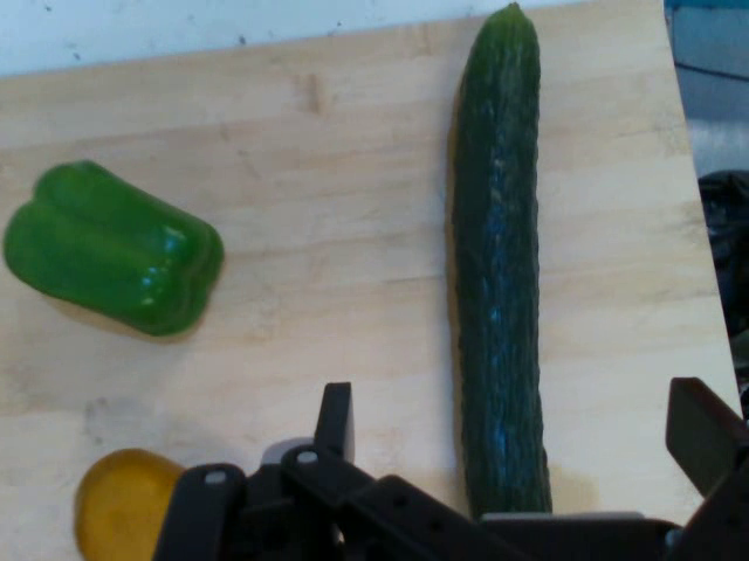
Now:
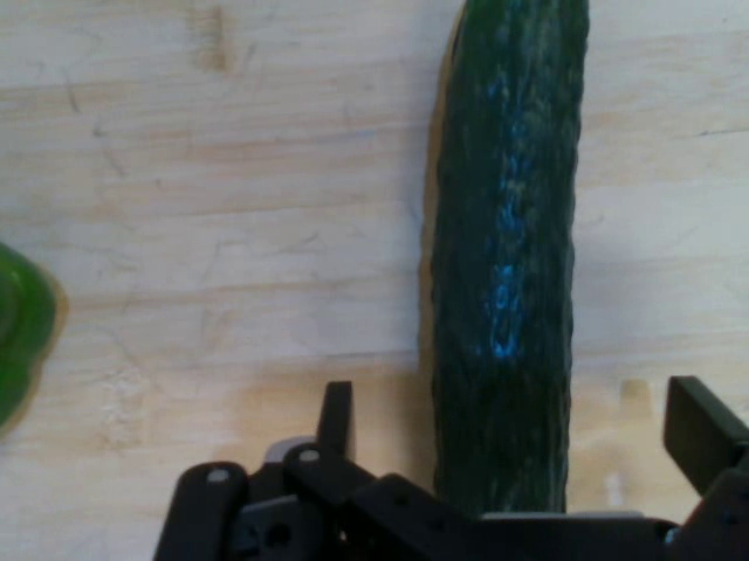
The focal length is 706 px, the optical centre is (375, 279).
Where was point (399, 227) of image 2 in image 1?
[431, 201]
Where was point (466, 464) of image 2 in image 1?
[476, 324]
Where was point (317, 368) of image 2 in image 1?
[382, 289]
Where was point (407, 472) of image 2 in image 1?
[442, 350]
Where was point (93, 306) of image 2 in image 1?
[241, 257]
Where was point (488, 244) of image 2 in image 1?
[484, 198]
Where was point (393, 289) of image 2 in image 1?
[428, 239]
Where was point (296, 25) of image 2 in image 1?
[362, 82]
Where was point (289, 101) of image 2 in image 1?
[359, 128]
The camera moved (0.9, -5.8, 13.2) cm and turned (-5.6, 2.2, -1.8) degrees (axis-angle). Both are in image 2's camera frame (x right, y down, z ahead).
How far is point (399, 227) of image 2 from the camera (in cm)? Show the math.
Same point in image 1: (431, 201)
Lens distortion: small
Corrected for the turn = (431, 201) rotated by (5.6, -2.2, 1.8) degrees = (408, 132)
Disparity in y = 132 - 227 = -95 px
Pixels from centre = 132 - 279 = -147 px
Depth = (focal length × move down - pixels from centre × move ahead) / disparity = (706 × (-5.8) - (-147) × 13.2) / (-95) = (-4094.8 - (-1940.4)) / (-95) = -2154.4 / (-95) = 22.7 cm
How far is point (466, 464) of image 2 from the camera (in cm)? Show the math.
Same point in image 1: (476, 324)
Lens distortion: small
Corrected for the turn = (476, 324) rotated by (5.6, -2.2, 1.8) degrees = (448, 258)
Disparity in y = 258 - 464 = -206 px
Pixels from centre = 258 - 279 = -21 px
Depth = (focal length × move down - pixels from centre × move ahead) / disparity = (706 × (-5.8) - (-21) × 13.2) / (-206) = (-4094.8 - (-277.2)) / (-206) = -3817.6 / (-206) = 18.5 cm
